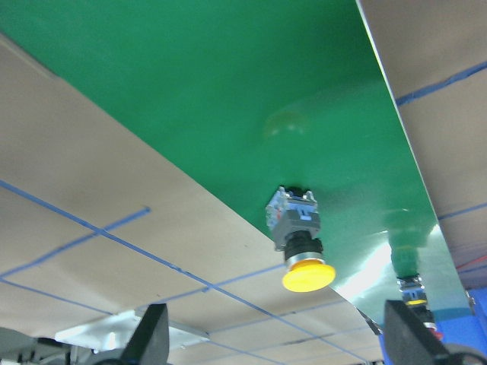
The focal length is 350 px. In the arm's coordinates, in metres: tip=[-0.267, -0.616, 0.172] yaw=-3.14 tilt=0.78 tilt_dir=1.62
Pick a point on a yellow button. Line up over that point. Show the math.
Yellow button: at (310, 275)
Spot straight below the gripper: (255, 133)
Error right in the picture ~ 0.036 m
Error up in the picture ~ -0.086 m
Picture right, in the arm's axes = (cos(yaw), sin(yaw)) = (cos(-3.14), sin(-3.14)) = (-1.000, -0.002)
Picture up, in the arm's axes = (-sin(yaw), cos(yaw)) = (0.002, -1.000)
Move = error right * picture right + error up * picture up = 0.036 * (-1.000, -0.002) + (-0.086) * (0.002, -1.000) = (-0.036, 0.086) m
Target = tip + move = (-0.267, -0.616) + (-0.036, 0.086) = (-0.303, -0.530) m
Distance to move = sqrt((-0.036)**2 + 0.086**2) = 0.093 m
Lined up to begin with (within 0.02 m)? 0.093 >= 0.02, so no
